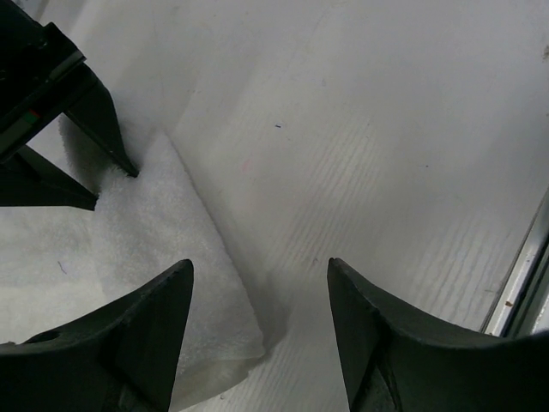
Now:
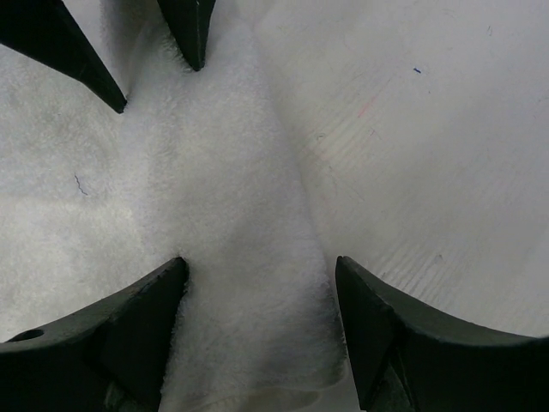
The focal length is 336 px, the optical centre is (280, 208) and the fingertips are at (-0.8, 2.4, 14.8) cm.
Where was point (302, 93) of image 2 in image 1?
[206, 166]
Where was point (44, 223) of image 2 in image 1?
[50, 297]
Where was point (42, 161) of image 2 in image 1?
[41, 258]
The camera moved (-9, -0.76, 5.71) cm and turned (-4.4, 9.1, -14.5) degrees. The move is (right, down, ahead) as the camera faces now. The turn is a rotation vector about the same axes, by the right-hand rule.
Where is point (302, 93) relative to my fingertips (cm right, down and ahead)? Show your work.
Same point in image 1: (206, 166)
Lens distortion: small
With the camera's turn undone = (206, 166) rotated by (4.4, -9.1, 14.5) degrees = (164, 112)
Disparity in x = 164 - 302 = -138 px
Pixels from centre = 164 - 280 = -116 px
Depth = (focal length * move right - pixels from centre * move ahead) / disparity = (336 * (-9) - (-116) * 5.71) / (-138) = (-3024 - (-662.36)) / (-138) = -2361.64 / (-138) = 17.1 cm
Right of the camera = (x - centre x) * depth / focal length = (302 - 280) * 17.1 / 336 = 1.1 cm
Down from the camera = (y - centre y) * depth / focal length = (93 - 208) * 17.1 / 336 = -5.9 cm
From the fingertips = (right, down, depth) - fingertips = (1.1, -5.9, 17.1) - (-0.8, 2.4, 14.8) = (1.9, -8.3, 2.3) cm
Would closing now pinch that exact spot? no
